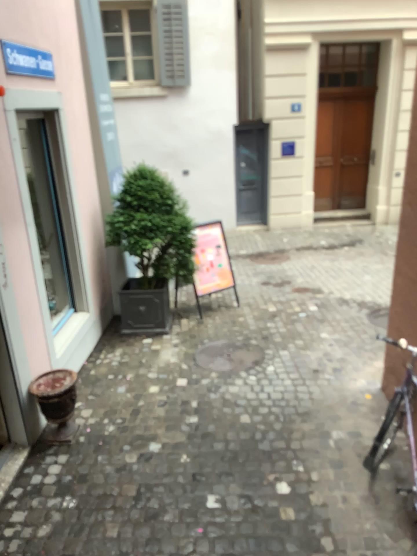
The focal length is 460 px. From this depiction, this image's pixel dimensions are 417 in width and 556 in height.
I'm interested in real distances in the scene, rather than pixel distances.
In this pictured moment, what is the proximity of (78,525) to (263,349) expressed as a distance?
2.48m

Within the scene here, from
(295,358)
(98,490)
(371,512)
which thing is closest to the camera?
(371,512)

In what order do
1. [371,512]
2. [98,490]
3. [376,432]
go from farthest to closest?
[376,432] > [98,490] > [371,512]

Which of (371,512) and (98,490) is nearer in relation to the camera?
(371,512)

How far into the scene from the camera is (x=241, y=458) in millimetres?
3217

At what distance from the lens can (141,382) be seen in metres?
4.23

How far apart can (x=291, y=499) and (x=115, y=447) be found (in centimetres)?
133

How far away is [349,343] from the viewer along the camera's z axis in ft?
15.6

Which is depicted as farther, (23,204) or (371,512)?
(23,204)

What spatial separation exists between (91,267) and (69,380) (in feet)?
5.66

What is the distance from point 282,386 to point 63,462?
6.19ft

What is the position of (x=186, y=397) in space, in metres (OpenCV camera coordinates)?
(-0.18, 1.08, 3.94)

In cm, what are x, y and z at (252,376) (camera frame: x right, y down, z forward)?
(41, 96, 423)

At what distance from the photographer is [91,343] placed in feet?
16.0

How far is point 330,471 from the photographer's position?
3074 millimetres

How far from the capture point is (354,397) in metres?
3.82

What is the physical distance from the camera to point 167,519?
2783 mm

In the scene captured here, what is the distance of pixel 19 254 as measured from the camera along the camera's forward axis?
10.8 ft

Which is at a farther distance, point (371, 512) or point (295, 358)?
point (295, 358)

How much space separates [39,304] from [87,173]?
1.81m

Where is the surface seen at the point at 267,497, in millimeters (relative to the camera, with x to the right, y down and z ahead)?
(376, 1422, 2887)

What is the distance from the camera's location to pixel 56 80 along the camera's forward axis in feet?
13.5

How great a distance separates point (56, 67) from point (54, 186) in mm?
1062
